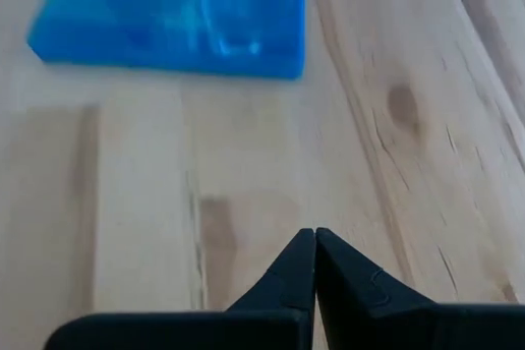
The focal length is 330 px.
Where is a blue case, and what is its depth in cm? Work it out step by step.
Pixel: (172, 36)
Edge pixels: (27, 40), (304, 40)
Size in pixels = 304 - 27 = 277 px
Real size ≈ 13.5 cm
Distance from the camera = focal length · real size / size in pixels = 330 · 13.5 / 277 = 16.1 cm
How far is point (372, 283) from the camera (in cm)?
6.8
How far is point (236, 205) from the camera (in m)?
0.14
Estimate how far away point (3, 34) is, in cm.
17.0
